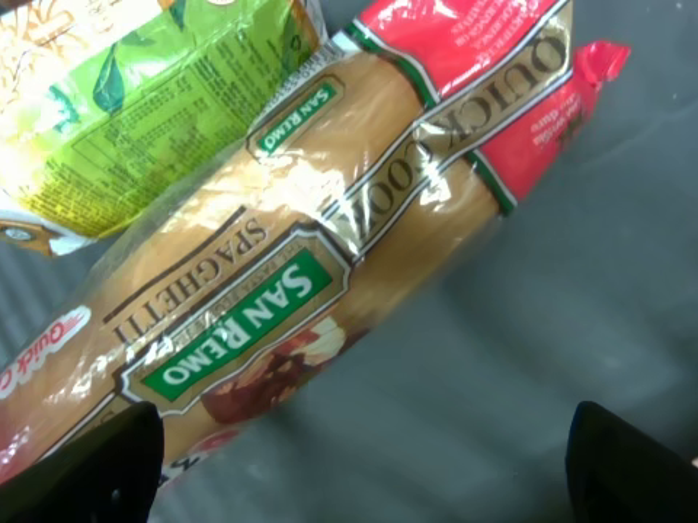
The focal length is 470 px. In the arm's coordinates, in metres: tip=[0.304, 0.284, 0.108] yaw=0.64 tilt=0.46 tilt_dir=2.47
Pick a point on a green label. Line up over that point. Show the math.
Green label: at (301, 278)
Spot straight below the gripper: (382, 346)
Offset right in the picture ≈ -0.021 m
Offset up in the picture ≈ 0.028 m
Picture right, in the arm's axes = (cos(yaw), sin(yaw)) = (cos(0.64), sin(0.64)) = (0.802, 0.597)
Picture up, in the arm's axes = (-sin(yaw), cos(yaw)) = (-0.597, 0.802)
Move = offset right * picture right + offset up * picture up = -0.021 * (0.802, 0.597) + 0.028 * (-0.597, 0.802) = (-0.034, 0.010) m
New position = tip + move = (0.304, 0.284) + (-0.034, 0.010) = (0.270, 0.294) m
Length of the move = sqrt((-0.034)^2 + 0.010^2) = 0.035 m
Already lined up (within 0.02 m)? 0.035 >= 0.02, so no
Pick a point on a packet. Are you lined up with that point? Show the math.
Packet: at (415, 130)
Spot straight below the gripper: (382, 346)
Offset right in the picture ≈ 0.011 m
Offset up in the picture ≈ 0.072 m
Picture right, in the arm's axes = (cos(yaw), sin(yaw)) = (cos(0.64), sin(0.64)) = (0.802, 0.597)
Picture up, in the arm's axes = (-sin(yaw), cos(yaw)) = (-0.597, 0.802)
Move = offset right * picture right + offset up * picture up = 0.011 * (0.802, 0.597) + 0.072 * (-0.597, 0.802) = (-0.034, 0.064) m
New position = tip + move = (0.304, 0.284) + (-0.034, 0.064) = (0.270, 0.348) m
Length of the move = sqrt((-0.034)^2 + 0.064^2) = 0.072 m
Lined up (within 0.02 m)? 0.072 >= 0.02, so no
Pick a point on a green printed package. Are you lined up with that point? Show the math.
Green printed package: at (117, 86)
Spot straight below the gripper: (382, 346)
Offset right in the picture ≈ -0.077 m
Offset up in the picture ≈ 0.085 m
Picture right, in the arm's axes = (cos(yaw), sin(yaw)) = (cos(0.64), sin(0.64)) = (0.802, 0.597)
Picture up, in the arm's axes = (-sin(yaw), cos(yaw)) = (-0.597, 0.802)
Move = offset right * picture right + offset up * picture up = -0.077 * (0.802, 0.597) + 0.085 * (-0.597, 0.802) = (-0.112, 0.022) m
New position = tip + move = (0.304, 0.284) + (-0.112, 0.022) = (0.192, 0.306) m
Length of the move = sqrt((-0.112)^2 + 0.022^2) = 0.114 m
Lined up (within 0.02 m)? 0.114 >= 0.02, so no
